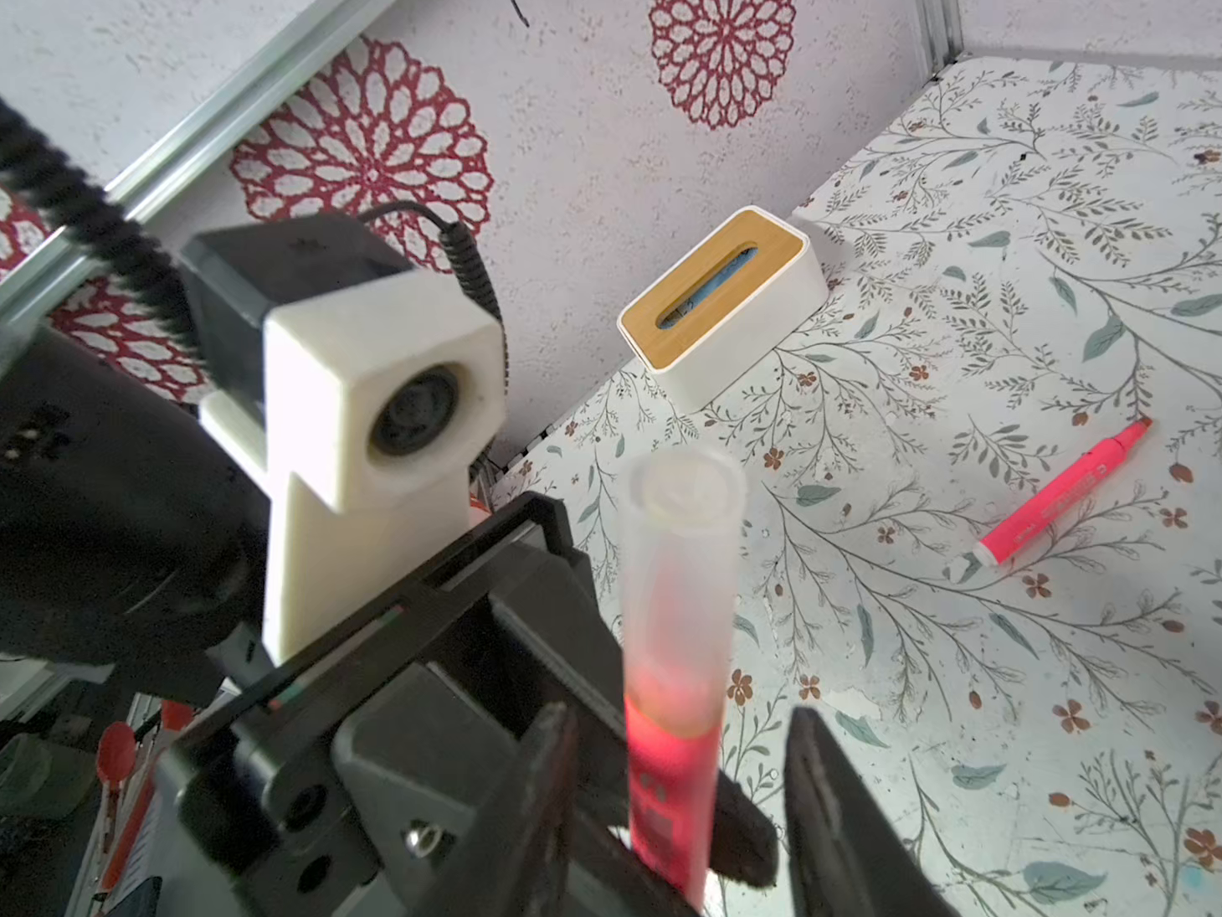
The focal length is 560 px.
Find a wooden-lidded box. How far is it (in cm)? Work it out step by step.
Location: (758, 338)
Edges: (647, 372), (807, 235)
Size in pixels = √((807 − 647)² + (372 − 235)²) = 211 px
Physical size ≈ 18.0 cm
Distance from the camera = focal length × physical size ÷ size in pixels = 560 × 18.0 ÷ 211 = 47.8 cm
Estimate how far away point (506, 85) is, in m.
0.519
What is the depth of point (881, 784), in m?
0.298
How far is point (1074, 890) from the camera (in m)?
0.243
